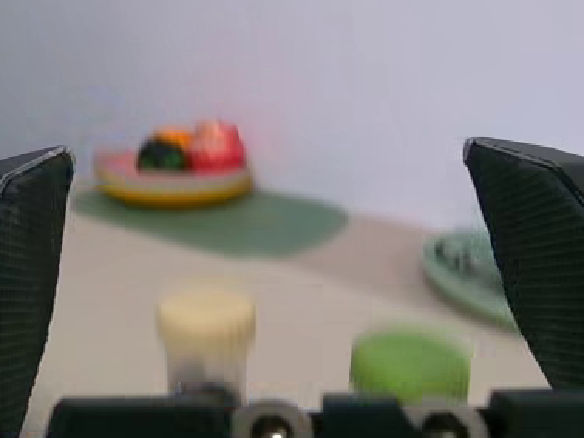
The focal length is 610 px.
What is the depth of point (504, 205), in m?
0.090
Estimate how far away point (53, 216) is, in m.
0.093
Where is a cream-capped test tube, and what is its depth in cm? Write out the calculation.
Location: (204, 323)
Edges: (159, 336), (253, 345)
Apparent size = √((253 - 159)² + (345 - 336)²) = 94 px
Physical size ≈ 3.1 cm
Depth = focal length · physical size / apparent size = 610 · 3.1 / 94 = 20.1 cm
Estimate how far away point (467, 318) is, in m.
0.440
